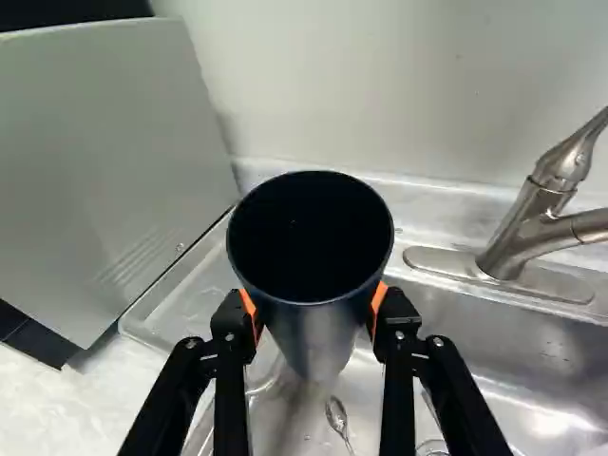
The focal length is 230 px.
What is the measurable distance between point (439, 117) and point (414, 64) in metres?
0.082

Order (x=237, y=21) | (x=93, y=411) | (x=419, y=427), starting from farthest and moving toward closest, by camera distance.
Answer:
(x=419, y=427) → (x=237, y=21) → (x=93, y=411)

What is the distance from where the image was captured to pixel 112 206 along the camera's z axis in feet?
0.877

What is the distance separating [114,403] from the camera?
0.846 feet

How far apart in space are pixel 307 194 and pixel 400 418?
123 millimetres

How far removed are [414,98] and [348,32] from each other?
0.129m

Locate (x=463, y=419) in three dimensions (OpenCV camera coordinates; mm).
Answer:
(58, 69, 85)

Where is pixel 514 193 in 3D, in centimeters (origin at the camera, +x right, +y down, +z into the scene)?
(31.9, -7.3, 35.5)

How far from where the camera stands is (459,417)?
0.290 feet

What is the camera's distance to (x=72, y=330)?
25.2 centimetres

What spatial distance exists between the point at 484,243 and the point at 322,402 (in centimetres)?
41.0

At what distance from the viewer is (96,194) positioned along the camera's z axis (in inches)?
9.79

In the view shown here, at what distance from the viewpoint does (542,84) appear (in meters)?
0.272

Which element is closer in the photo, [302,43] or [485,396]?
[302,43]

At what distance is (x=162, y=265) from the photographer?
0.351m

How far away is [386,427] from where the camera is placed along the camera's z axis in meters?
0.083

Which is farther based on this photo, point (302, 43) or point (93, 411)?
point (302, 43)
